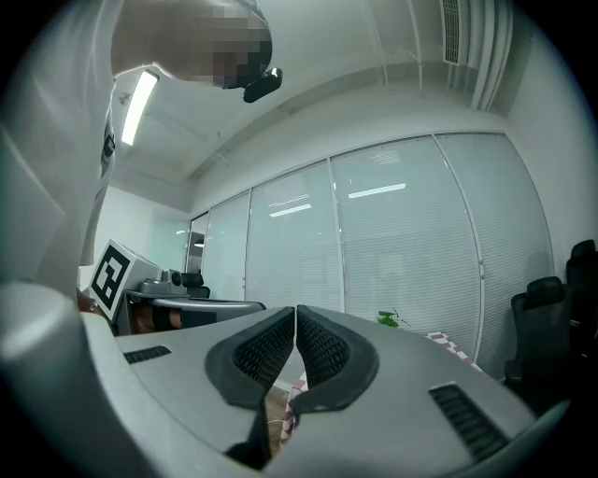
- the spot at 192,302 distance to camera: 10.1 centimeters
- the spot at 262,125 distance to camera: 194.0 centimeters
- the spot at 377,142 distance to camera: 110.1 centimeters
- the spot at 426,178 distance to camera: 87.2 centimeters
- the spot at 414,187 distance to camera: 91.7 centimeters
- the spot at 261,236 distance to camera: 150.8 centimeters
